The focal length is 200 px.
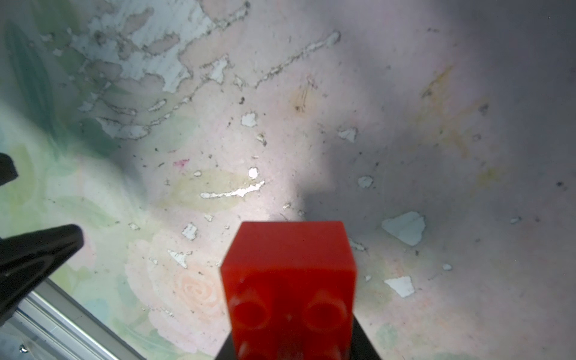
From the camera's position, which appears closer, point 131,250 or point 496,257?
point 496,257

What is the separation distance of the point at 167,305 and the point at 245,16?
0.611 feet

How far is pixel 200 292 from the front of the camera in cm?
14.5

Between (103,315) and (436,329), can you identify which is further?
(103,315)

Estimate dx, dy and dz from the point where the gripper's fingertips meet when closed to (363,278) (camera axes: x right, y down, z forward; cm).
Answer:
(4.3, 0.1, 2.3)

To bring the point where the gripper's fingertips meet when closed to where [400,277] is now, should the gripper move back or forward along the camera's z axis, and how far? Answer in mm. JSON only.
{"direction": "forward", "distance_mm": 19}

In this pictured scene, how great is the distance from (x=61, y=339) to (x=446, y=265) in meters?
0.332

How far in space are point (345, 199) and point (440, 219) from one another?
4.7cm

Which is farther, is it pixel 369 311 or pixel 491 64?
pixel 369 311

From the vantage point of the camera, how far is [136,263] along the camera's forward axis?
147 millimetres

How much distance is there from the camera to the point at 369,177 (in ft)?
0.329

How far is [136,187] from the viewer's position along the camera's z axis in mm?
126

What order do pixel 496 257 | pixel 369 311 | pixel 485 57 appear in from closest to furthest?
1. pixel 485 57
2. pixel 496 257
3. pixel 369 311

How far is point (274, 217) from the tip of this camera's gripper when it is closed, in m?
0.040

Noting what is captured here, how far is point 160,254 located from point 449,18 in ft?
0.636

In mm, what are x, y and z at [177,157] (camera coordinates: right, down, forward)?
(-64, -14, 115)

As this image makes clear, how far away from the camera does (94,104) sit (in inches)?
4.48

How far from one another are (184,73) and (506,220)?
0.169 m

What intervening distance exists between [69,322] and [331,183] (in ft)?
0.868

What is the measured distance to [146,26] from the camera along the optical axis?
96 mm

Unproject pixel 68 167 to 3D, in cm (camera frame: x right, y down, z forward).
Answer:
(-14.3, -1.0, 13.0)

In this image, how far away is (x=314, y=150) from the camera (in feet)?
0.331

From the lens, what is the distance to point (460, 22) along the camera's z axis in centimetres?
7.7

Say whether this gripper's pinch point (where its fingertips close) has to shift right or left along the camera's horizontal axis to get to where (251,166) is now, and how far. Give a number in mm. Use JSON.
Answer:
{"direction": "left", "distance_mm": 21}

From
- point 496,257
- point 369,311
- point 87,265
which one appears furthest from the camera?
point 87,265

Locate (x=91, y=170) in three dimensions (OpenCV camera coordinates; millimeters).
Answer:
(-126, -8, 128)

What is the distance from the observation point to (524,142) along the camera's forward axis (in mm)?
85
